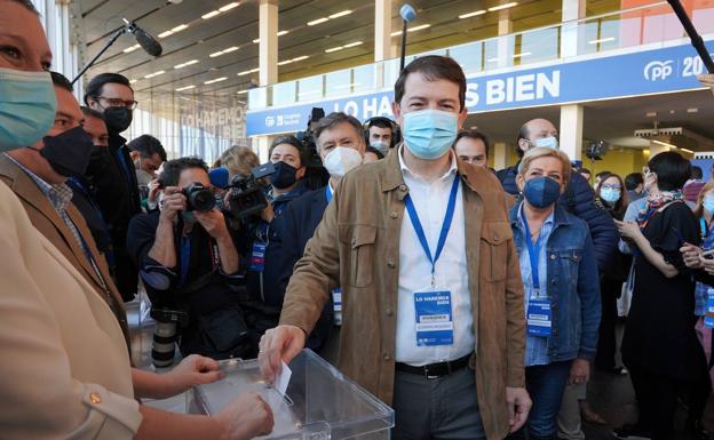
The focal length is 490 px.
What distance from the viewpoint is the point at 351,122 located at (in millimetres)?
2213

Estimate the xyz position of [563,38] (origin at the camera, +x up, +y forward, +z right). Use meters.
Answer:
(3.40, 9.16, 3.86)

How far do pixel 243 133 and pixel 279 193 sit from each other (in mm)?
18024

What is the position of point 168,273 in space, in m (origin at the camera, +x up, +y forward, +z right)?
(-0.22, 2.04, -0.78)

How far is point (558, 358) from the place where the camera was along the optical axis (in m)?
2.00

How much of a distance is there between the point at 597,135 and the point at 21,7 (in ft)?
48.5

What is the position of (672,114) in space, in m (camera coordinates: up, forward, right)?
(2.20, 10.22, 6.58)

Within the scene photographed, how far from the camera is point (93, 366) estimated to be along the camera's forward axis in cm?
68

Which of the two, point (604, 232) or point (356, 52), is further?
point (356, 52)

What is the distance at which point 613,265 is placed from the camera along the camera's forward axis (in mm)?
3900

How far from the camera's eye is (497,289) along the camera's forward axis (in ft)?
4.59

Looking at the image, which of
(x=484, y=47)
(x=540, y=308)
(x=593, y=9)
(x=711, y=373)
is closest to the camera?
(x=540, y=308)

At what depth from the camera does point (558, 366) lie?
204cm

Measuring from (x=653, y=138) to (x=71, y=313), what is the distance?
13966 millimetres

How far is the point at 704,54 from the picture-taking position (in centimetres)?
159

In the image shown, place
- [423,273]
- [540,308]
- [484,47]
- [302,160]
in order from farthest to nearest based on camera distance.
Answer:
[484,47] → [302,160] → [540,308] → [423,273]

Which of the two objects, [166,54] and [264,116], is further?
[166,54]

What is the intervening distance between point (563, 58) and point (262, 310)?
8928mm

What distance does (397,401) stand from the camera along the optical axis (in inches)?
53.9

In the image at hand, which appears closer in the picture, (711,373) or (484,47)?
(711,373)

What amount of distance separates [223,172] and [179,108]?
81.1 ft

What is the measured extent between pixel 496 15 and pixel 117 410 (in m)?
16.0

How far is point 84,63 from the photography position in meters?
15.1
